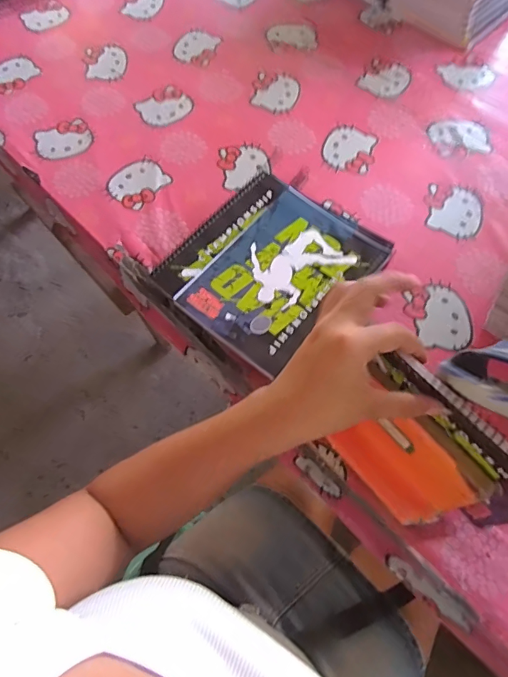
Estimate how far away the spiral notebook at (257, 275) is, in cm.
51.1
